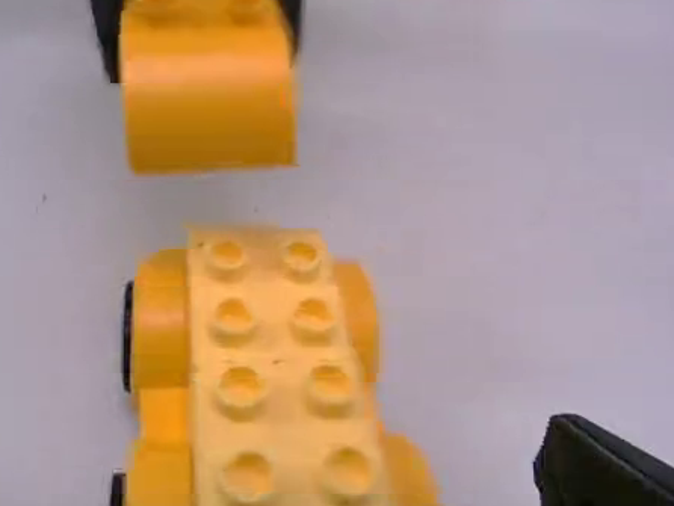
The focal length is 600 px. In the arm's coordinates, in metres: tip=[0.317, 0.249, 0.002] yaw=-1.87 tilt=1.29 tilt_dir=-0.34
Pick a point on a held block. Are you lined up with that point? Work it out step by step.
Held block: at (207, 92)
Spot straight below the gripper: (258, 463)
Offset right in the picture ≈ -0.014 m
Offset up in the picture ≈ 0.050 m
Picture right, in the arm's axes = (cos(yaw), sin(yaw)) = (cos(-1.87), sin(-1.87)) = (-0.295, -0.956)
Picture up, in the arm's axes = (-sin(yaw), cos(yaw)) = (0.956, -0.295)
Move = offset right * picture right + offset up * picture up = -0.014 * (-0.295, -0.956) + 0.050 * (0.956, -0.295) = (0.052, -0.001) m
Goal = tip + move = (0.317, 0.249) + (0.052, -0.001) = (0.369, 0.248) m
Length of the move = sqrt(0.052^2 + (-0.001)^2) = 0.052 m
Lined up (within 0.02 m)? 0.052 >= 0.02, so no
